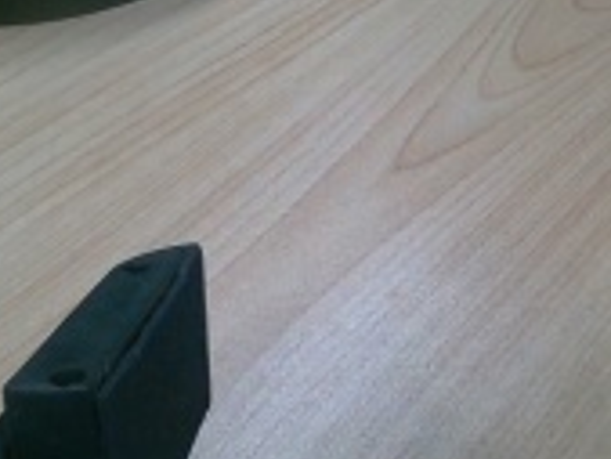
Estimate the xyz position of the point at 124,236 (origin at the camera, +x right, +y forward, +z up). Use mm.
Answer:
(-38, 169, -2)

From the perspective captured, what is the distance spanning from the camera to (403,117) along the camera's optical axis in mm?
184

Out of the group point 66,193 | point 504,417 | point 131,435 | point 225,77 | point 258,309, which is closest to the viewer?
point 131,435

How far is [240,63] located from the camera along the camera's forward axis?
203 millimetres

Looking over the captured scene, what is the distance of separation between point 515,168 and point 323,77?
0.05 m

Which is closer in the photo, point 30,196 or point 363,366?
point 363,366

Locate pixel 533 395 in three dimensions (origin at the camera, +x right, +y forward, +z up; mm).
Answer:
(40, 136, -29)

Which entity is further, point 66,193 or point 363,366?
point 66,193

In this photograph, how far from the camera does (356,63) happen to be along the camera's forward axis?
199 millimetres

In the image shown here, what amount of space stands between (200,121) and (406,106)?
4.9cm

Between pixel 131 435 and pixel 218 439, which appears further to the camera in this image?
pixel 218 439

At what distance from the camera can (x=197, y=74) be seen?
0.20 m

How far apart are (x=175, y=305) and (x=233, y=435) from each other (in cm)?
5.5

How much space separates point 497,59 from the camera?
0.19 m

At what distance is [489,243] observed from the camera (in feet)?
0.52

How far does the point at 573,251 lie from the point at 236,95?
3.50 inches

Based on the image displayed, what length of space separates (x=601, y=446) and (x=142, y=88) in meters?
0.14

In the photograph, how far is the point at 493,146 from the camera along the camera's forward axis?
0.18 metres

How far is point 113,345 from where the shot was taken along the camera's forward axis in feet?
0.25

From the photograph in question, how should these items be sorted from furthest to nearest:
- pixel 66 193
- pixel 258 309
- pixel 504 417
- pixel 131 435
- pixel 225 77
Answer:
pixel 225 77 → pixel 66 193 → pixel 258 309 → pixel 504 417 → pixel 131 435

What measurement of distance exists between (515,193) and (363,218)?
0.109 ft

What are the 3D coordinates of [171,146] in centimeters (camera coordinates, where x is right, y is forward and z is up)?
(-3.1, 18.5, 1.9)

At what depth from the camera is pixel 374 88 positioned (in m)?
0.19
